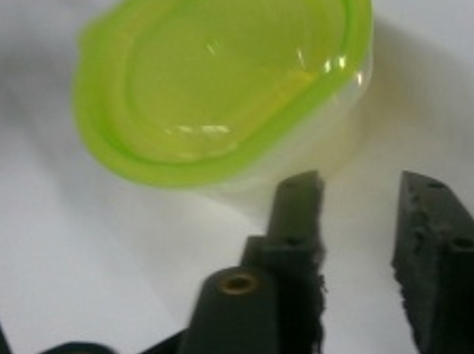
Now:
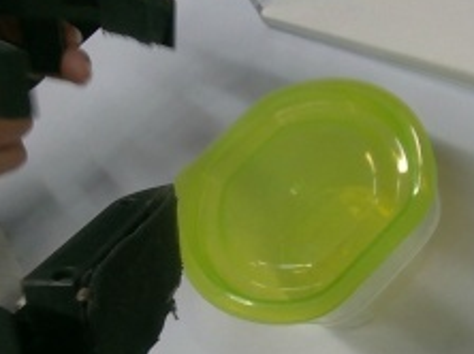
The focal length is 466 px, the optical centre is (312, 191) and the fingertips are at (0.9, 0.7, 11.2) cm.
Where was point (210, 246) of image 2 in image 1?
[111, 107]
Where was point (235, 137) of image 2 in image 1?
out of view
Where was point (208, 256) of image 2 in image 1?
[107, 117]
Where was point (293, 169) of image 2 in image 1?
[213, 26]
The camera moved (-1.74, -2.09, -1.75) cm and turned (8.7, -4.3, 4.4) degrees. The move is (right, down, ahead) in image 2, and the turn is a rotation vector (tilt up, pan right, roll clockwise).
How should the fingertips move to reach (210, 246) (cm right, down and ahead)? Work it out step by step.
In image 1: (111, 107)
Lens distortion: small
Without the rotation = (111, 107) rotated by (-8.7, 4.3, -4.4) degrees = (151, 194)
Disparity in x = 151 - 210 = -59 px
Pixels from centre = 151 - 312 = -161 px
Depth = (focal length × move right - pixels from centre × move ahead) / disparity = (466 × (-1.74) - (-161) × (-1.75)) / (-59) = (-810.84 - 281.75) / (-59) = -1092.59 / (-59) = 18.5 cm
Right of the camera = (x - centre x) × depth / focal length = (210 - 312) × 18.5 / 466 = -4.0 cm
Down from the camera = (y - centre y) × depth / focal length = (246 - 191) × 18.5 / 466 = 2.2 cm
From the fingertips = (right, down, depth) - fingertips = (-4.0, 2.2, 18.5) - (0.9, 0.7, 11.2) = (-4.9, 1.5, 7.3) cm
Would closing now pinch that exact spot? no
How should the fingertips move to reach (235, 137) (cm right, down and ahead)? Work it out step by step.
In image 1: out of view, so can't triangulate
Estimated depth ≈ 20.6 cm
Right of the camera = (x - centre x) × depth / focal length = (235 - 312) × 20.6 / 466 = -3.4 cm
Down from the camera = (y - centre y) × depth / focal length = (137 - 191) × 20.6 / 466 = -2.4 cm
From the fingertips = (right, down, depth) - fingertips = (-3.4, -2.4, 20.6) - (0.9, 0.7, 11.2) = (-4.3, -3.1, 9.4) cm
Would closing now pinch that exact spot? no
